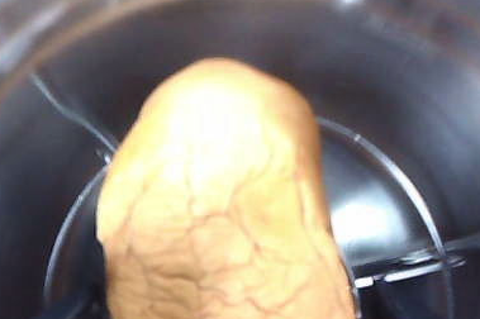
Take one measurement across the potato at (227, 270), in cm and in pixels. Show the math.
True span: about 4.5 cm
Endpoints: (106, 295), (337, 248)
Span in the image = sqrt((337 - 106)^2 + (295 - 248)^2) = 236 px
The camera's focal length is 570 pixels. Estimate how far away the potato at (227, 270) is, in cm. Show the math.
Depth = focal length * true span / span in the image = 570 * 4.5 / 236 = 10.9 cm
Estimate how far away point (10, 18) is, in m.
0.107
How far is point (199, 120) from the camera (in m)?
0.107
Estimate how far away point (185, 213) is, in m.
0.104
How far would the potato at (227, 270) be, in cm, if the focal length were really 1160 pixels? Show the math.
Depth = focal length * true span / span in the image = 1160 * 4.5 / 236 = 22.1 cm
